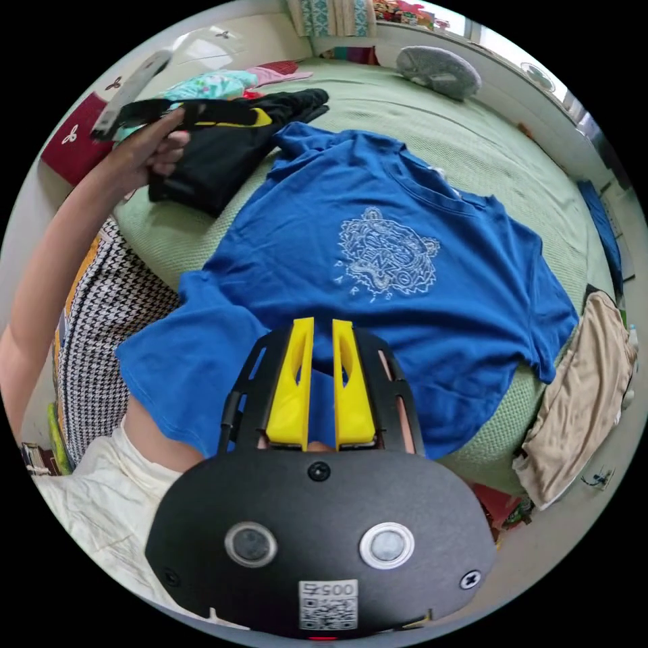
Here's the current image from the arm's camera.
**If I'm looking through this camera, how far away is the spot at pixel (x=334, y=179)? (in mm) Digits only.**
241

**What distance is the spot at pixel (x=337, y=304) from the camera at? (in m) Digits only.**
0.203

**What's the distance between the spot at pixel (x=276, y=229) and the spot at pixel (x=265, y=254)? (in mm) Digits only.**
39

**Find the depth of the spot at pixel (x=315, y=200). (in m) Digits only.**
0.235

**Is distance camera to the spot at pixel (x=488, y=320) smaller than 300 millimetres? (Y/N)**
Y

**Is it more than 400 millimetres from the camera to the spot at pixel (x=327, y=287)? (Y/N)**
N

